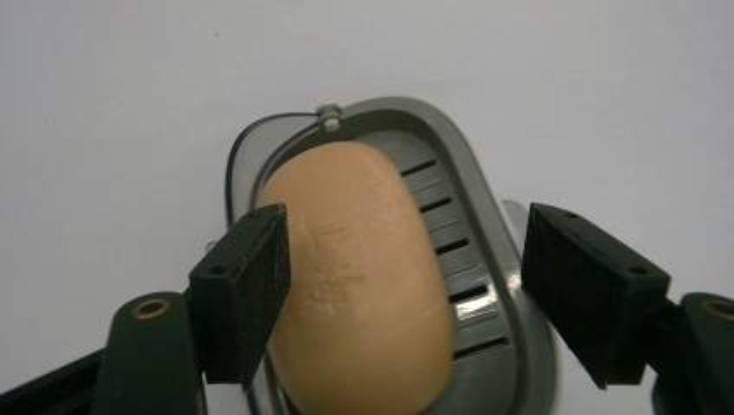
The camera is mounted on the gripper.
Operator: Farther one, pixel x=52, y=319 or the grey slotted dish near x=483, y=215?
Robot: Pixel x=52, y=319.
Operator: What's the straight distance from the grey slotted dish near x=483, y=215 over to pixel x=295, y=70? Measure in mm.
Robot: 152 mm.
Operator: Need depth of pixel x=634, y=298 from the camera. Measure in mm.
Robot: 64 mm.
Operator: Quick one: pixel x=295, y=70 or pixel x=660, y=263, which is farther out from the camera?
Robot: Pixel x=295, y=70.
